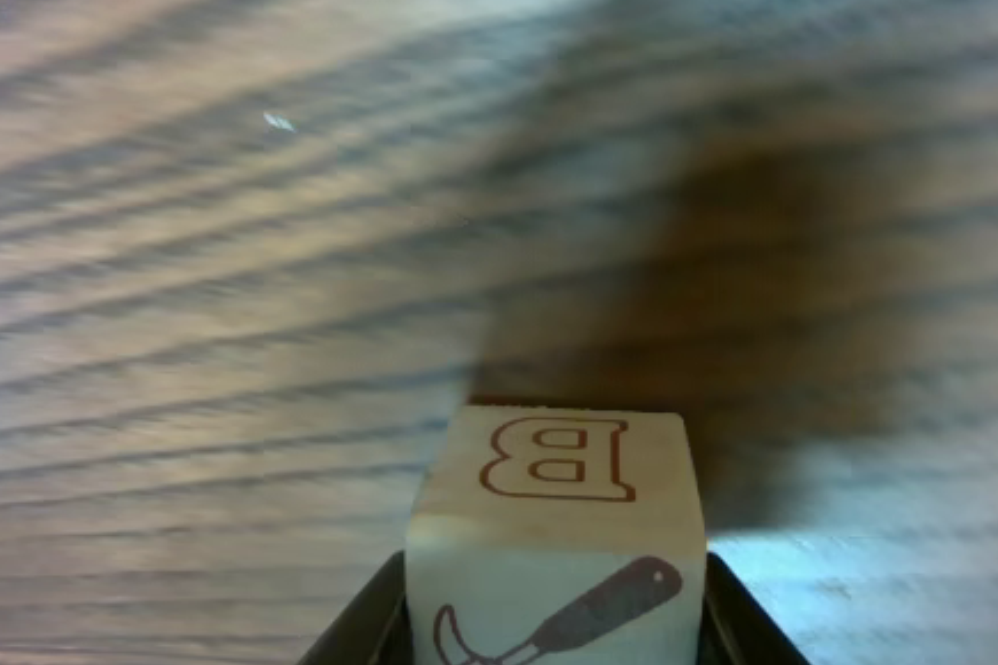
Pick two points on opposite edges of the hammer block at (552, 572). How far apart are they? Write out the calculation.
True span: about 2.9 cm
Opposite edges: (407, 572), (703, 572)
Apparent span = 703 - 407 = 296 px
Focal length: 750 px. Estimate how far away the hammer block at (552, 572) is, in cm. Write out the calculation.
Distance = focal length * true span / apparent span = 750 * 2.9 / 296 = 7.3 cm
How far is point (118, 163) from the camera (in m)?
0.104
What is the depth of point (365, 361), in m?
0.107
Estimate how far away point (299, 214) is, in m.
0.102
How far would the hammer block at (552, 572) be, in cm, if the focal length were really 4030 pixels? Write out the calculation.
Distance = focal length * true span / apparent span = 4030 * 2.9 / 296 = 39.5 cm
